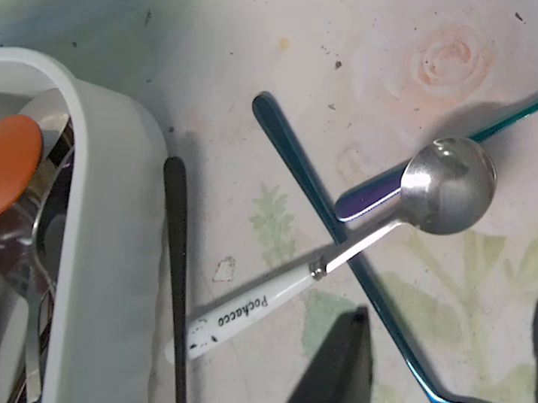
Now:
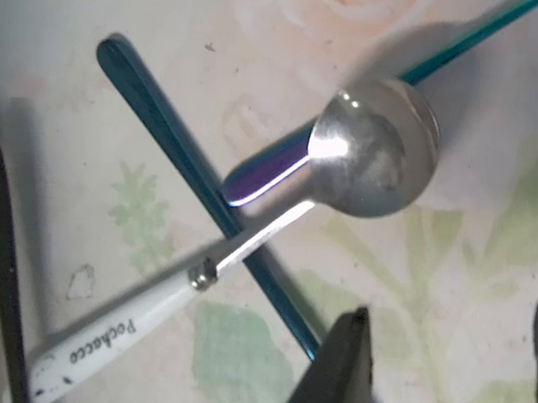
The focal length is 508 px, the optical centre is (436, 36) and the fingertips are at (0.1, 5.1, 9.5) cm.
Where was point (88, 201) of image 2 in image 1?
[234, 210]
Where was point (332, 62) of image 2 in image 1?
[418, 124]
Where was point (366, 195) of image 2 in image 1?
[442, 219]
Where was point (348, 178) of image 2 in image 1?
[428, 206]
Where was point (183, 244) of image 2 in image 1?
[302, 246]
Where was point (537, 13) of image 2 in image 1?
out of view
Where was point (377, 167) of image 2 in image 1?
[450, 199]
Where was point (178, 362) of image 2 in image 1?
[292, 333]
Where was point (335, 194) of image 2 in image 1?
[418, 217]
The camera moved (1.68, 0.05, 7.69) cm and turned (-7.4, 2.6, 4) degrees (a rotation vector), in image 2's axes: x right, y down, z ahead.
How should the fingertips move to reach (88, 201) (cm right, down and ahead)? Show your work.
In image 1: (234, 210)
Lens distortion: small
Corrected for the turn = (234, 210) rotated by (7.4, -2.6, -4) degrees = (225, 156)
Shift in x = 225 - 88 = 137 px
Pixels from centre = 225 - 436 = -211 px
Depth = (focal length × move right - pixels from centre × move ahead) / shift = (508 × 1.68 - (-211) × 7.69) / 137 = (853.44 - (-1622.59)) / 137 = 2476.03 / 137 = 18.1 cm
Right of the camera ≈ -12.5 cm
Down from the camera ≈ 5.5 cm
From the fingertips = (right, down, depth) - fingertips = (-12.5, 5.5, 18.1) - (0.1, 5.1, 9.5) = (-12.6, 0.4, 8.6) cm
Between the fingers? no
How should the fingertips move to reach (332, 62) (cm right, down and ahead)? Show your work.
In image 1: (418, 124)
Lens distortion: small
Corrected for the turn = (418, 124) rotated by (7.4, -2.6, -4) degrees = (399, 60)
Shift in x = 399 - 332 = 67 px
Pixels from centre = 399 - 436 = -37 px
Depth = (focal length × move right - pixels from centre × move ahead) / shift = (508 × 1.68 - (-37) × 7.69) / 67 = (853.44 - (-284.53)) / 67 = 1137.97 / 67 = 17.0 cm
Right of the camera = (x - centre x) × depth / focal length = (332 - 436) × 17.0 / 508 = -3.5 cm
Down from the camera = (y - centre y) × depth / focal length = (62 - 36) × 17.0 / 508 = 0.9 cm
From the fingertips = (right, down, depth) - fingertips = (-3.5, 0.9, 17.0) - (0.1, 5.1, 9.5) = (-3.6, -4.2, 7.5) cm
Between the fingers? no
